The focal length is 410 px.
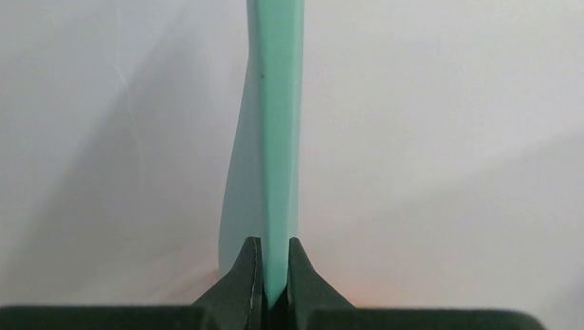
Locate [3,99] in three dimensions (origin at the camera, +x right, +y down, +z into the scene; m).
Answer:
(-0.269, -0.061, 0.376)

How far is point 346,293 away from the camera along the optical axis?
1.882 feet

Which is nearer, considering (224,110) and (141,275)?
(224,110)

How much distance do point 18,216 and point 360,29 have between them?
411mm

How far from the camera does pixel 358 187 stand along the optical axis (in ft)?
1.635

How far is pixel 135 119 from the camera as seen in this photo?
1.337 ft

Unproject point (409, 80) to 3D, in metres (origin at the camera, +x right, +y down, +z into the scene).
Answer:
(0.127, -0.091, 0.450)

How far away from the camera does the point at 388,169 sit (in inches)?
19.50

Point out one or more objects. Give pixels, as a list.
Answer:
- thin teal plastic folder [271, 100]

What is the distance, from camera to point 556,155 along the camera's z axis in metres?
0.536

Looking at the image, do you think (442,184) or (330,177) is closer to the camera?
(330,177)

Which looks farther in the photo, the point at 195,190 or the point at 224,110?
the point at 195,190

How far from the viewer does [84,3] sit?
35.7 centimetres

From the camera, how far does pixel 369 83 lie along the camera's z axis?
0.443m

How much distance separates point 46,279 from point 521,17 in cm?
61.2

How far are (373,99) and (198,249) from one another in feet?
0.888

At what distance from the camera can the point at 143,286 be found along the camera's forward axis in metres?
0.501

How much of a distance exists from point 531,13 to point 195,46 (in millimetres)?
352
